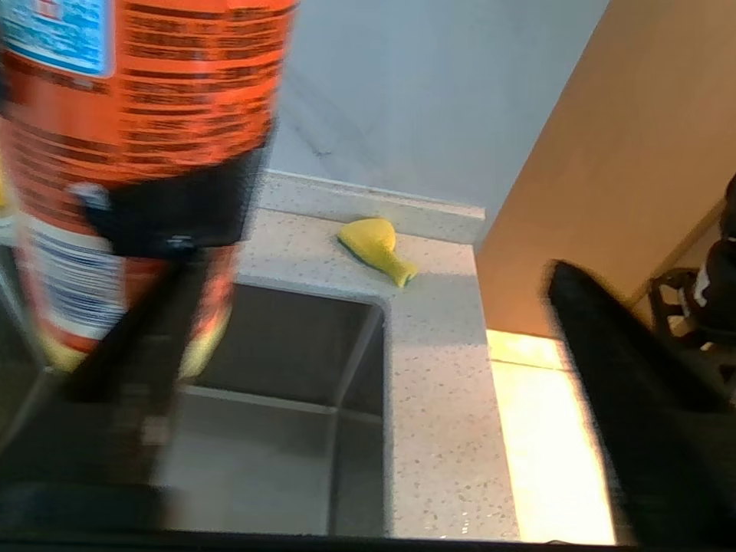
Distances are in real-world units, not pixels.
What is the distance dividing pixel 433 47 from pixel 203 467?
50.1 cm

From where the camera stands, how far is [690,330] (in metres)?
0.585

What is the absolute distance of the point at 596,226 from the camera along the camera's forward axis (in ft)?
4.617

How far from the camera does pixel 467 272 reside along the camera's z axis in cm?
55.9

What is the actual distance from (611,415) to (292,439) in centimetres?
54.1

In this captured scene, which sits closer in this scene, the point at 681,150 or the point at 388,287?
the point at 388,287

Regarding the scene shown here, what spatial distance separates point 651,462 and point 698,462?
10mm

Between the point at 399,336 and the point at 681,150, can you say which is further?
the point at 681,150

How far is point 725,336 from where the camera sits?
0.558m

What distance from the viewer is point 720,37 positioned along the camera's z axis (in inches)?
41.83

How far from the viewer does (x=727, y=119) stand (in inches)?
46.73

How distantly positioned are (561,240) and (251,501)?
46.41 inches

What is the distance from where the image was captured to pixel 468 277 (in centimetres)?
55.4

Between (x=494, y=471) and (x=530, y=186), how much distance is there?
1050mm

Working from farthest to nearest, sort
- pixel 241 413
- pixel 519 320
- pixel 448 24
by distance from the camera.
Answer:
pixel 519 320 → pixel 241 413 → pixel 448 24

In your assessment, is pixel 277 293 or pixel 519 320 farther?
pixel 519 320

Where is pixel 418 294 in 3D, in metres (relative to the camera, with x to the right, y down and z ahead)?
(0.050, 0.019, 0.521)

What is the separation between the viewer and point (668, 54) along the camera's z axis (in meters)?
1.087

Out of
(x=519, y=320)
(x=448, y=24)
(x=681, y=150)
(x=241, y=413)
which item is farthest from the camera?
(x=519, y=320)

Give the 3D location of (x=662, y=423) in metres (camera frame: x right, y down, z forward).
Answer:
(0.048, 0.024, 0.084)

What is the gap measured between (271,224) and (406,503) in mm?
309

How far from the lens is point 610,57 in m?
1.095

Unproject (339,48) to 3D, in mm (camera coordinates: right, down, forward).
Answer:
(-26, -195, 427)
